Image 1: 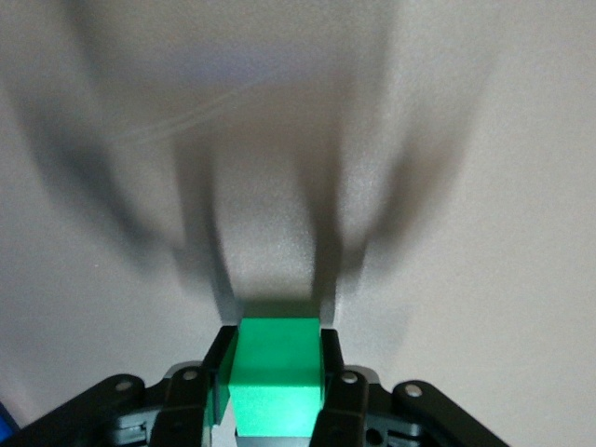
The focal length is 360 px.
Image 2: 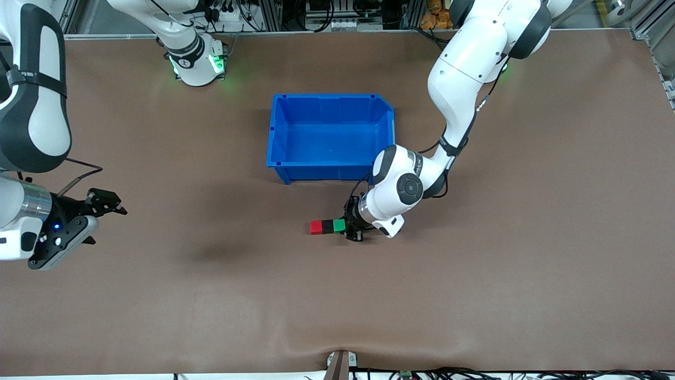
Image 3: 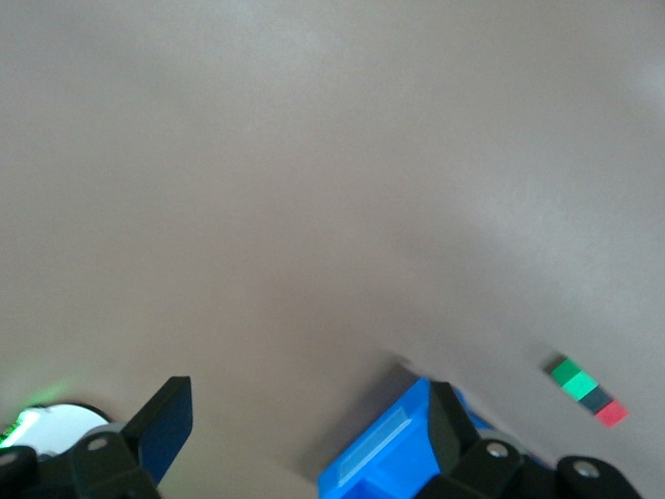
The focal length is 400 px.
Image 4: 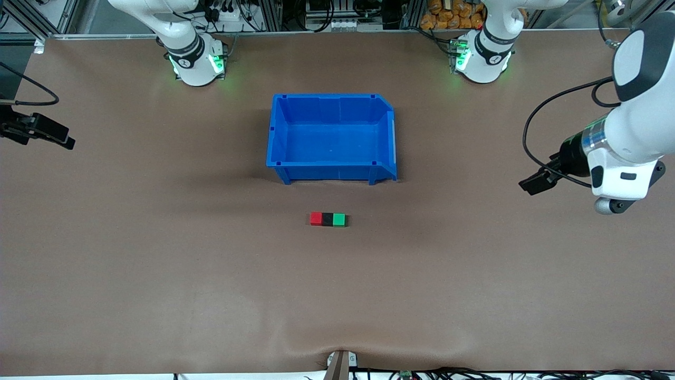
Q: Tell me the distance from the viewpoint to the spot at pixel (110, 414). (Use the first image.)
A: ~99 millimetres
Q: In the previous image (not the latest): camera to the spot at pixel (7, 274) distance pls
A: ~571 millimetres
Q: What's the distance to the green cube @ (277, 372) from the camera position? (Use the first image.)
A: ~131 millimetres
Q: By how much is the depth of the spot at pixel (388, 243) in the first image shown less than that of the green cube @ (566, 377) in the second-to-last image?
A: 396 millimetres
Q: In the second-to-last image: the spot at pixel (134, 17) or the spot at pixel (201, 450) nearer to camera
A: the spot at pixel (134, 17)
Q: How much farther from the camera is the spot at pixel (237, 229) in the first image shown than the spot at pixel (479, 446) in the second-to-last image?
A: 31 millimetres
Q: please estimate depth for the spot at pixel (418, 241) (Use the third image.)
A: ~513 millimetres
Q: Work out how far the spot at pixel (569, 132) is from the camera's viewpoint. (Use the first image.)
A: ~113 millimetres
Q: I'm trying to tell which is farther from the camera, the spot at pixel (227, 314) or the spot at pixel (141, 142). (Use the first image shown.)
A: the spot at pixel (227, 314)
